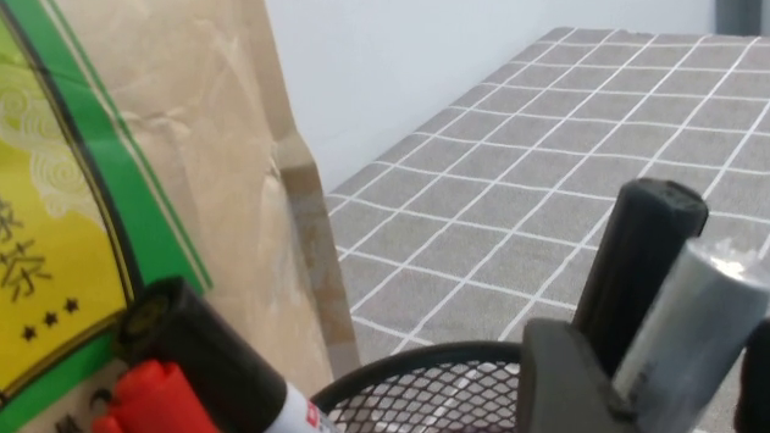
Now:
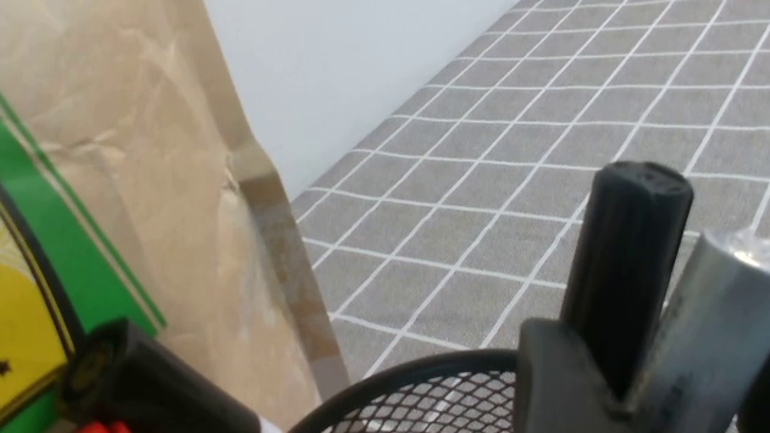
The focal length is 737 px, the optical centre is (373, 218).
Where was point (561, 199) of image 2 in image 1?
[572, 224]
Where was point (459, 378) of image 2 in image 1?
[467, 366]
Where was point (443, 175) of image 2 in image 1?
[460, 192]
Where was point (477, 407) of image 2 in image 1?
[482, 395]
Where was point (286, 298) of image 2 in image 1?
[311, 282]
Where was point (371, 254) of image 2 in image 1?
[385, 261]
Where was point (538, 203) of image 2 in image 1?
[550, 226]
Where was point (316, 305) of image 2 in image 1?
[338, 292]
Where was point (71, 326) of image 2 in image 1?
[133, 277]
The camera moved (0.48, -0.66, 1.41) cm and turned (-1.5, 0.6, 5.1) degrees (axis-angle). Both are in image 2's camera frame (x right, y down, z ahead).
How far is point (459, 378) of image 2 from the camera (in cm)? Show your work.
Same point in image 1: (467, 366)
Lens distortion: small
Without the rotation = (467, 366) rotated by (1.5, -0.6, -5.1) degrees = (471, 337)
Shift in y = 337 - 378 = -41 px
Pixels from centre = 337 - 218 = 119 px
Depth = (focal length * move down - pixels from centre * move ahead) / shift = (737 * (-0.66) - 119 * 1.41) / (-41) = (-486.42 - 167.79) / (-41) = -654.21 / (-41) = 16.0 cm
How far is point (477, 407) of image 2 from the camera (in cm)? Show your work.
Same point in image 1: (482, 395)
Lens distortion: small
Without the rotation = (482, 395) rotated by (1.5, -0.6, -5.1) degrees = (488, 365)
Shift in y = 365 - 407 = -42 px
Pixels from centre = 365 - 218 = 147 px
Depth = (focal length * move down - pixels from centre * move ahead) / shift = (737 * (-0.66) - 147 * 1.41) / (-42) = (-486.42 - 207.27) / (-42) = -693.69 / (-42) = 16.5 cm
